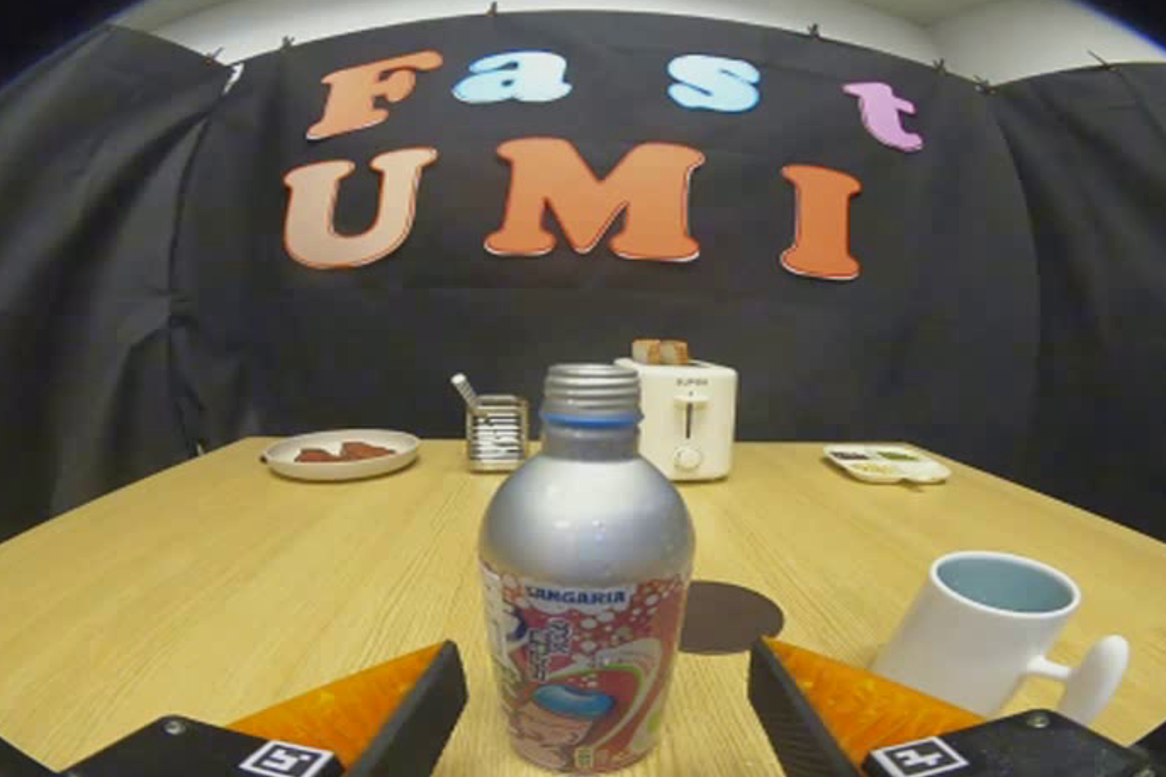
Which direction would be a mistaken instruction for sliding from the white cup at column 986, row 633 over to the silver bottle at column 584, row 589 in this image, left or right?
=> right
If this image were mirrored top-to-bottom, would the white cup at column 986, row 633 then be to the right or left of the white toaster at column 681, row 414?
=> right
